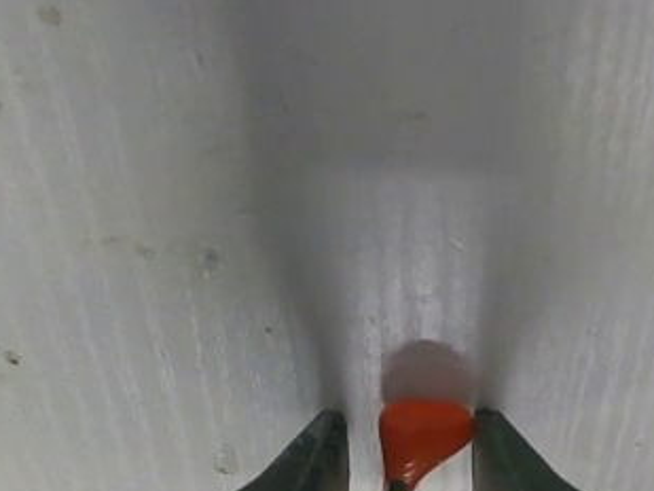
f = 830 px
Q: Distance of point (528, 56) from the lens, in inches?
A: 4.2 in
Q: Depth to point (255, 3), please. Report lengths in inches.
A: 4.2 in
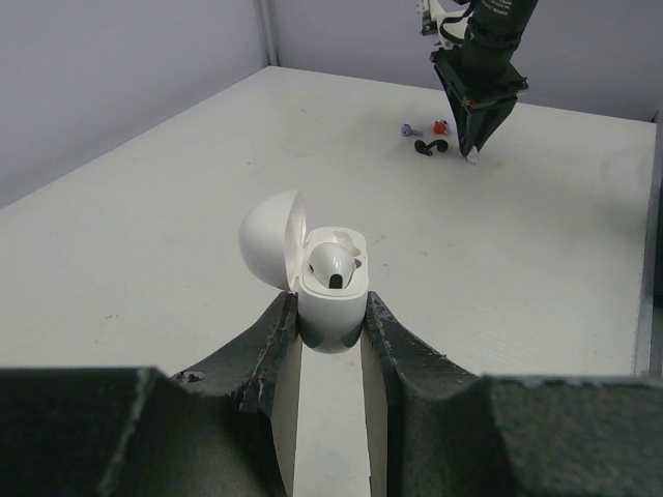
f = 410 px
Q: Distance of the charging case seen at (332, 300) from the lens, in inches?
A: 4.4 in
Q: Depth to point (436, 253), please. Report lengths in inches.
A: 16.1 in
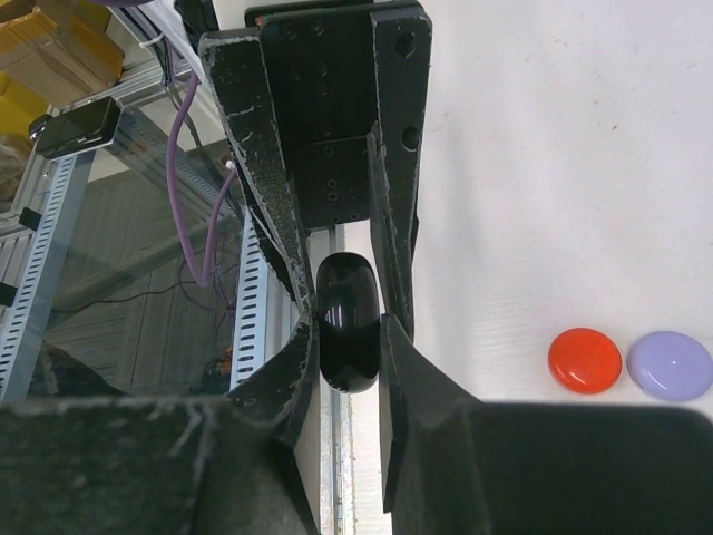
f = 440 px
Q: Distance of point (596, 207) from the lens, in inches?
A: 14.8 in
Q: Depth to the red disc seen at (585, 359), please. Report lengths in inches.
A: 12.4 in
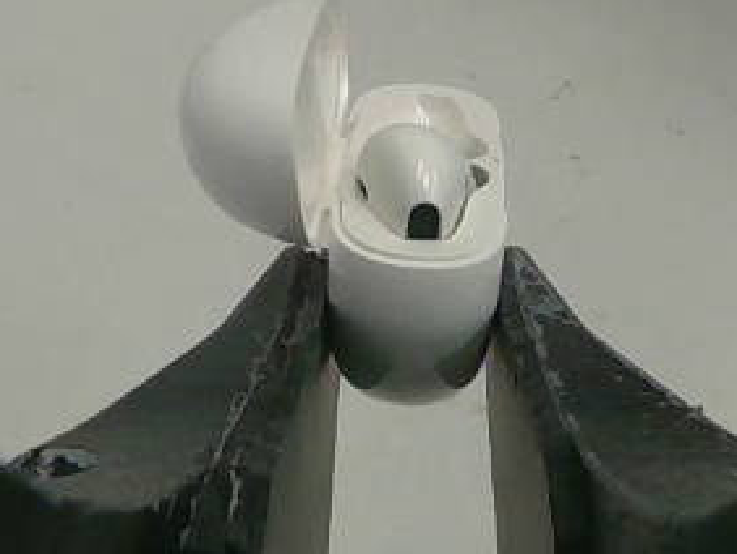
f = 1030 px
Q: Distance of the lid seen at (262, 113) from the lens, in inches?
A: 4.6 in
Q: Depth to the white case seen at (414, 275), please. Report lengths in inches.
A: 4.4 in
